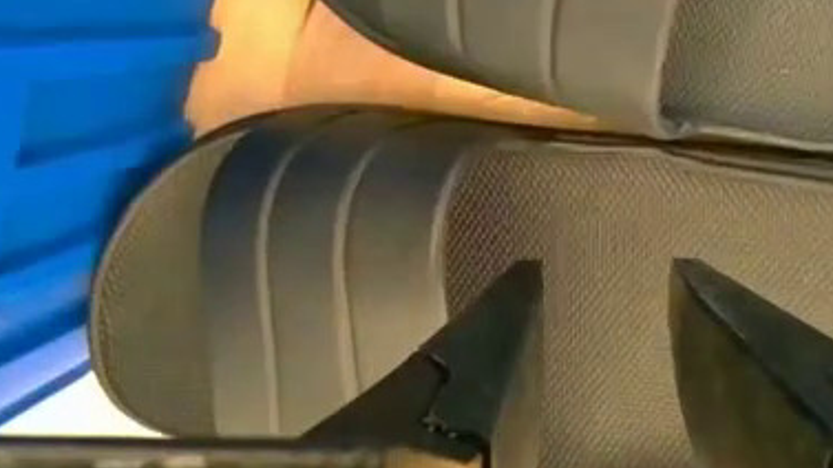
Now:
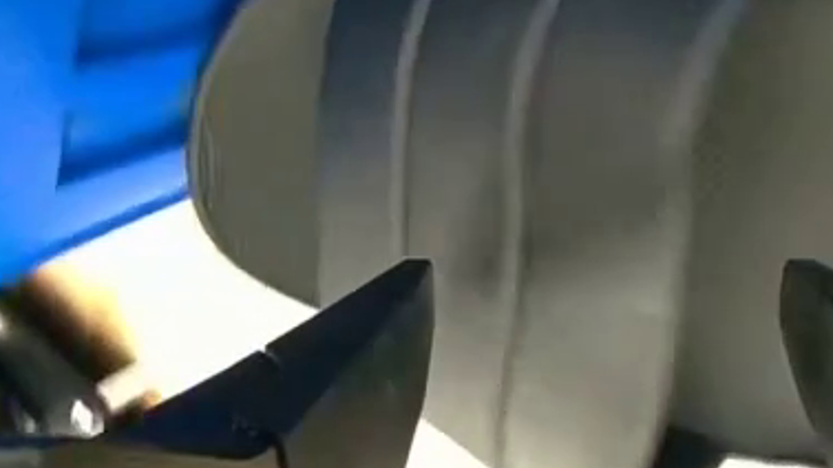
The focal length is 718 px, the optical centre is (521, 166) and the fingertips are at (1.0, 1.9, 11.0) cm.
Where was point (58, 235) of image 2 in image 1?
out of view
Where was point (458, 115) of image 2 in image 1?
[304, 280]
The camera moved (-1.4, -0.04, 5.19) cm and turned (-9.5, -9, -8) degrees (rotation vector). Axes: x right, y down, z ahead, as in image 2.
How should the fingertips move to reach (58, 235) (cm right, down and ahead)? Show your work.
Same point in image 1: out of view, so can't triangulate
Depth by eye ≈ 16.4 cm
Right of the camera = (x - centre x) × depth / focal length = (58 - 521) × 16.4 / 718 = -10.6 cm
Down from the camera = (y - centre y) × depth / focal length = (235 - 166) × 16.4 / 718 = 1.6 cm
From the fingertips = (right, down, depth) - fingertips = (-10.6, 1.6, 16.4) - (1.0, 1.9, 11.0) = (-11.6, -0.3, 5.4) cm
Between the fingers? no
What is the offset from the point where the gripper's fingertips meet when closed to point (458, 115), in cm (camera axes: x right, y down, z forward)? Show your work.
Same point in image 1: (304, 280)
Lens distortion: small
Without the rotation = (304, 280) rotated by (9.5, 9, 8) degrees = (419, 136)
Shift in x = 419 - 458 = -39 px
Pixels from centre = 419 - 521 = -102 px
Depth = (focal length × move right - pixels from centre × move ahead) / shift = (718 × (-1.4) - (-102) × 5.19) / (-39) = (-1005.2 - (-529.38)) / (-39) = -475.82 / (-39) = 12.2 cm
Right of the camera = (x - centre x) × depth / focal length = (458 - 521) × 12.2 / 718 = -1.1 cm
Down from the camera = (y - centre y) × depth / focal length = (115 - 166) × 12.2 / 718 = -0.9 cm
From the fingertips = (right, down, depth) - fingertips = (-1.1, -0.9, 12.2) - (1.0, 1.9, 11.0) = (-2.1, -2.8, 1.2) cm
Between the fingers? no
